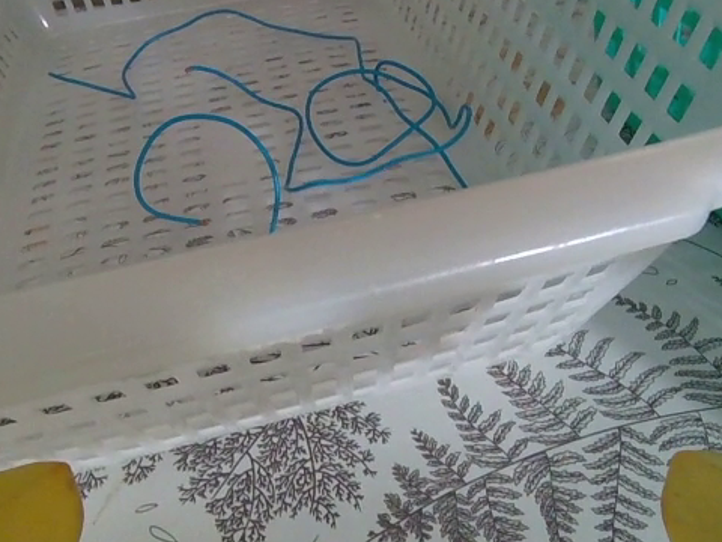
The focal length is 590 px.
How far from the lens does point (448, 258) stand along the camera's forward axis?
8.9cm

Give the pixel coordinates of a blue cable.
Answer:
[303,139]

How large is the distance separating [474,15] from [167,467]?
19.5 centimetres

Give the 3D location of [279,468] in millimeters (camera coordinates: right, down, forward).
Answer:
(-23, 56, 166)

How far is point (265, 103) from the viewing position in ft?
0.919

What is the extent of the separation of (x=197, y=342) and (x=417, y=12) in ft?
0.776

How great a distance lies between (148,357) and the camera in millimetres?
85

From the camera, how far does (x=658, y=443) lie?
16.4 cm

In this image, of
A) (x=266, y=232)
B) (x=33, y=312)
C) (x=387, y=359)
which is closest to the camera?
(x=33, y=312)

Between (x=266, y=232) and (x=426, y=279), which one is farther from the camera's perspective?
(x=266, y=232)

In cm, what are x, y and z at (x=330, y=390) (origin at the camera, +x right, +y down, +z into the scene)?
(-0.8, 3.3, 16.1)

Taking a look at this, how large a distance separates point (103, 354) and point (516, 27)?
17.8 centimetres

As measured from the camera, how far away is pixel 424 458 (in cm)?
16.6

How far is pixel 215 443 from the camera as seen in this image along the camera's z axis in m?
0.173

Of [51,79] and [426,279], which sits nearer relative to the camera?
[426,279]

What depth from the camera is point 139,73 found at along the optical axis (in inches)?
11.91

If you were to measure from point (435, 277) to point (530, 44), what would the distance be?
14.0cm

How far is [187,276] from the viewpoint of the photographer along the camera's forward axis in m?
0.088
